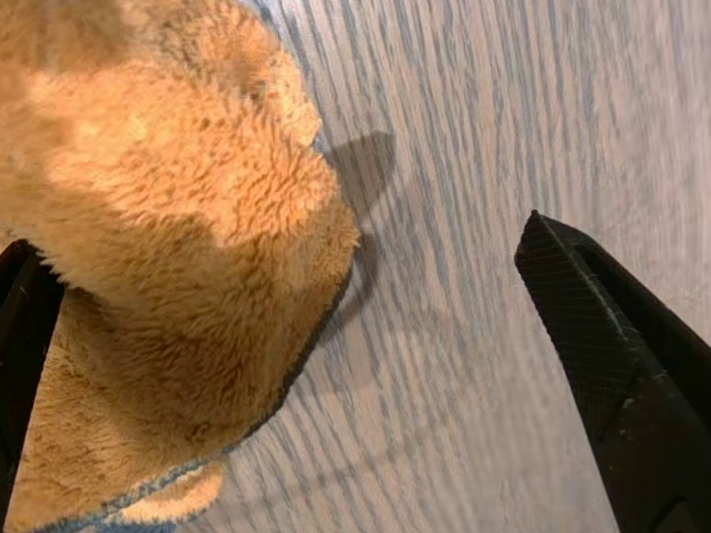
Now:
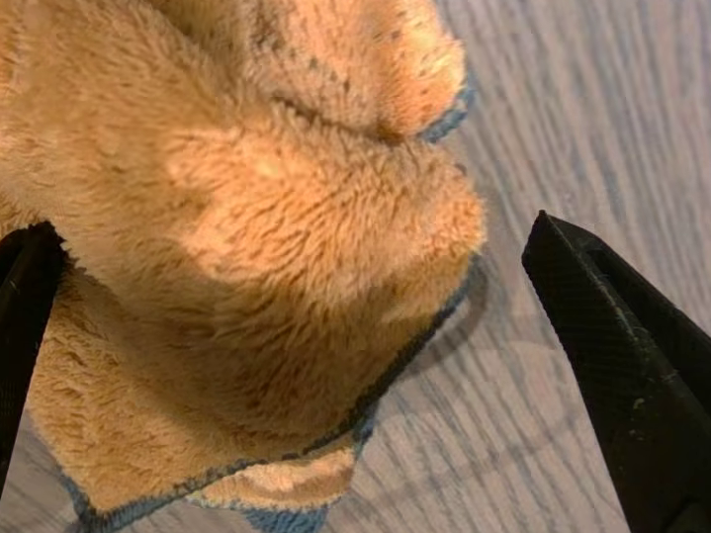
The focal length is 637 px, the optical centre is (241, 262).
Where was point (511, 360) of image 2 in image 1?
[350, 395]
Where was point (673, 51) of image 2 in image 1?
[494, 150]
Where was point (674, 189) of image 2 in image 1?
[488, 263]
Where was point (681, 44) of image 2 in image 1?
[501, 146]
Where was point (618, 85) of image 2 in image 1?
[449, 171]
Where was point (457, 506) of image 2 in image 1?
[286, 526]
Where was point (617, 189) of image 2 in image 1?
[443, 257]
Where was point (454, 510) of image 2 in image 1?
[283, 530]
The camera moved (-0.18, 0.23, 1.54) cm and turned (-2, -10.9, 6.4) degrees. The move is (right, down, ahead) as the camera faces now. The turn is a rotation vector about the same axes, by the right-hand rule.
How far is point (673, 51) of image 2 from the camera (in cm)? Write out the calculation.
Match in image 1: (494, 150)
Lens distortion: too large to triangulate
Depth ≈ 15.2 cm
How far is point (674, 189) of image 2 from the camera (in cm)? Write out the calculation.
Match in image 1: (488, 263)
Lens distortion: too large to triangulate
Depth ≈ 17.0 cm
